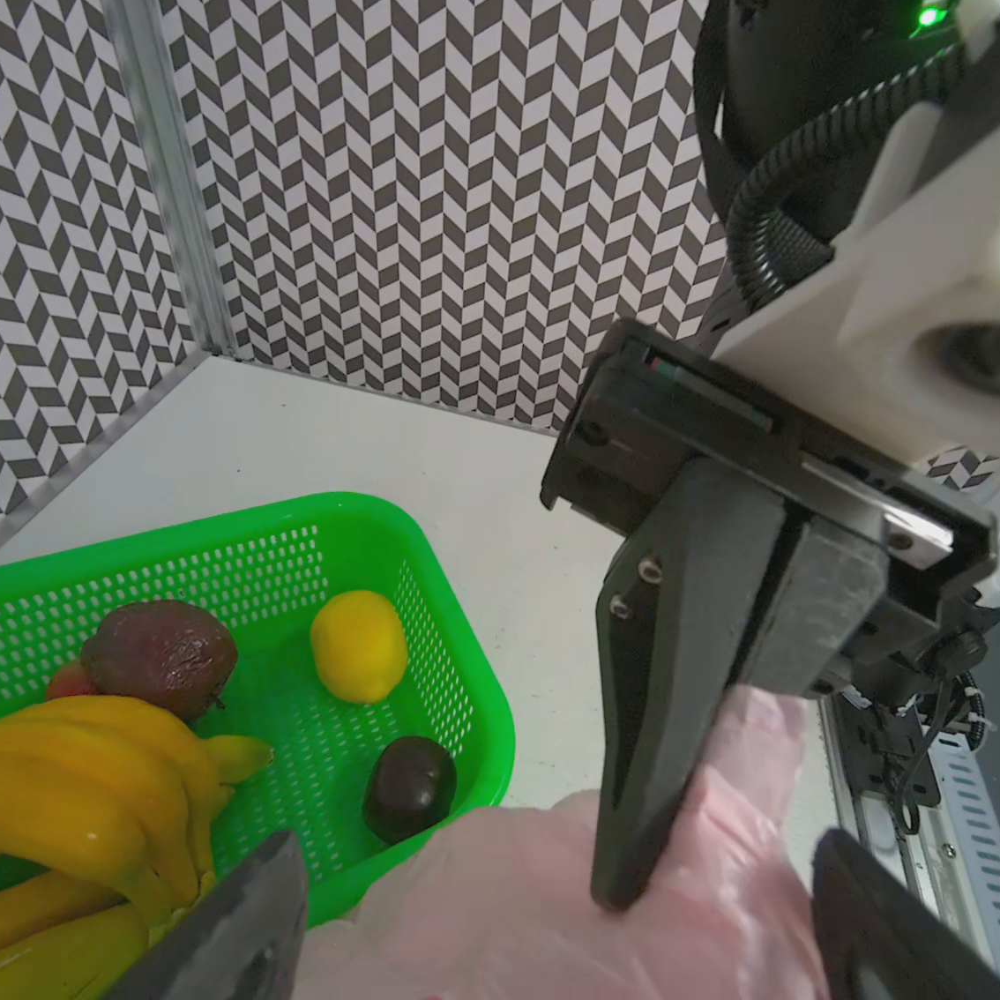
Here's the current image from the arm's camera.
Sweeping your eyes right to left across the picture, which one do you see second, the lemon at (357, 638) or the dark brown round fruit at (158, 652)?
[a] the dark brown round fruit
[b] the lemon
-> [a]
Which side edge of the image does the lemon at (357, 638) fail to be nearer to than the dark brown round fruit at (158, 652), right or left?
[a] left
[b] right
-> [a]
